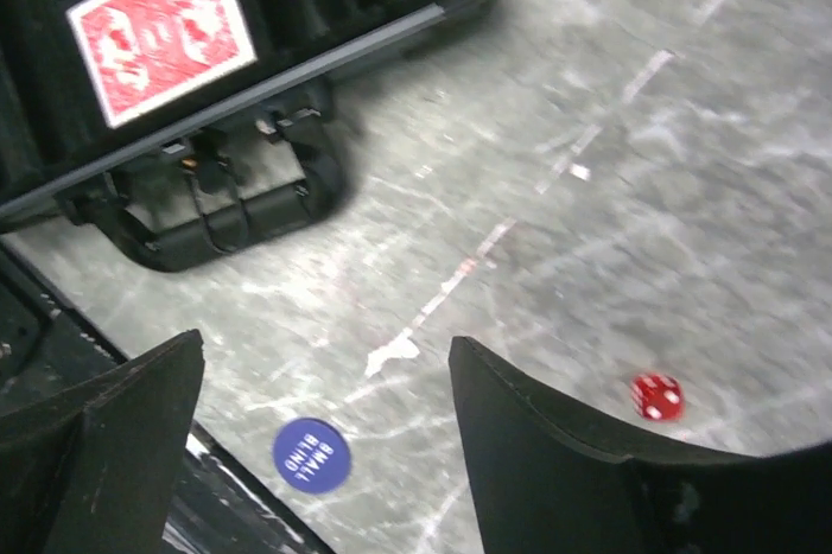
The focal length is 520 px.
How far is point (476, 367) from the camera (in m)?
0.12
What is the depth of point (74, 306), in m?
0.34
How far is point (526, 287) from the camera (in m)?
0.26
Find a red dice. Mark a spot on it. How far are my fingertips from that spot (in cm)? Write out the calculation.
Where the fingertips would meet: at (324, 344), depth ~ 14.9 cm
Red dice: at (658, 395), depth ~ 24.0 cm
Ahead = object depth - fingertip depth = 24.0 - 14.9 = 9.1 cm
Right of the fingertips ~ 15.3 cm
Down from the fingertips ~ 3.6 cm
Total distance = sqrt(ahead**2 + right**2 + down**2) = sqrt(9.1**2 + 15.3**2 + 3.6**2) = 18.2 cm
